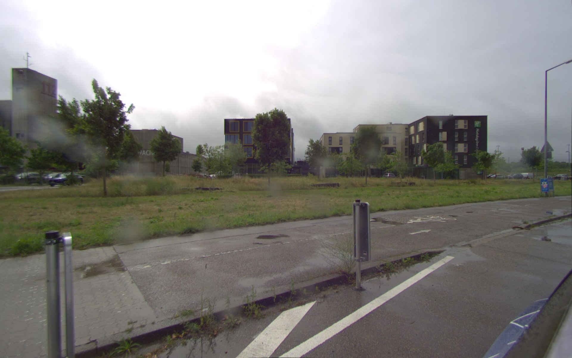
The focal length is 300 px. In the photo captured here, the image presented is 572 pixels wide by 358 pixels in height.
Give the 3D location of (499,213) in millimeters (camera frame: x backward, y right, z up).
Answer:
(-10688, 7852, -1304)

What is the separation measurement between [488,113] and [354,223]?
8759cm

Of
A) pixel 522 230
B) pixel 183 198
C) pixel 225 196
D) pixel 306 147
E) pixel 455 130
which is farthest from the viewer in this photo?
pixel 455 130

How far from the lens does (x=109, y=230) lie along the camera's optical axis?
682cm

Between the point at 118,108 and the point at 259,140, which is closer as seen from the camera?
the point at 118,108

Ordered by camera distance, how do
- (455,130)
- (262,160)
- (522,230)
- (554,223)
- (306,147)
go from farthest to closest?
(455,130) > (306,147) > (262,160) > (554,223) > (522,230)

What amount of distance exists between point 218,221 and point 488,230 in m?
7.17

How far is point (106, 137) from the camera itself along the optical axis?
1907 cm

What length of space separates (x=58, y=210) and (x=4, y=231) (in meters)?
4.64

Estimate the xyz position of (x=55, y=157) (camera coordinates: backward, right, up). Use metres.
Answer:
(-29.52, -22.64, 1.77)

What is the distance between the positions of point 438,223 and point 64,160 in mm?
34106

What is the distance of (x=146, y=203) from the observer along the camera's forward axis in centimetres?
1373

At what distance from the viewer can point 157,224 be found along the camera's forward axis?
23.5 ft

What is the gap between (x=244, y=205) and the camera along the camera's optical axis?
12.1m

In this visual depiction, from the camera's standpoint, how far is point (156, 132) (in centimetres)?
5222

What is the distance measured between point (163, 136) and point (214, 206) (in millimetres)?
44281

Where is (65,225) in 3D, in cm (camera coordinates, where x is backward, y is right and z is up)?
(-806, -589, -130)

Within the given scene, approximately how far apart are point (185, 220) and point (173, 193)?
13.0 meters

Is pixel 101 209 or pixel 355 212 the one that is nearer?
pixel 355 212

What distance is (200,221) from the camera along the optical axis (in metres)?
7.99

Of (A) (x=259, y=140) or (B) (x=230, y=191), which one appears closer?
(B) (x=230, y=191)

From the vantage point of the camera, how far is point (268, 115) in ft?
89.3

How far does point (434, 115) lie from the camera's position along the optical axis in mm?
77617
